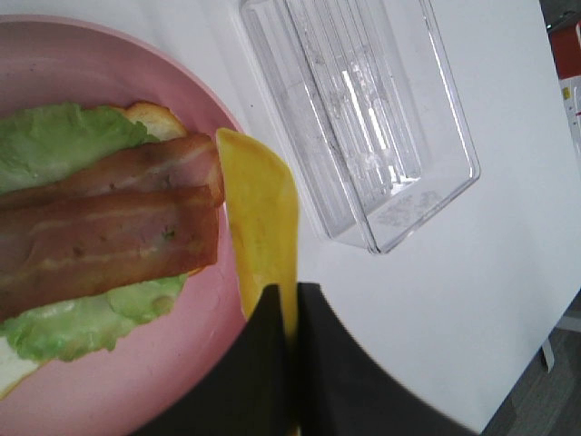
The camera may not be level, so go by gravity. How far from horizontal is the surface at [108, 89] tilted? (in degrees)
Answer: 16°.
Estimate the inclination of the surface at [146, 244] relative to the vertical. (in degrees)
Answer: 80°.
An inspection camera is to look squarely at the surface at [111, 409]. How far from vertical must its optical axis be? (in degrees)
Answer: 23°.
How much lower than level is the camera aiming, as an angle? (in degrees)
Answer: 55°.
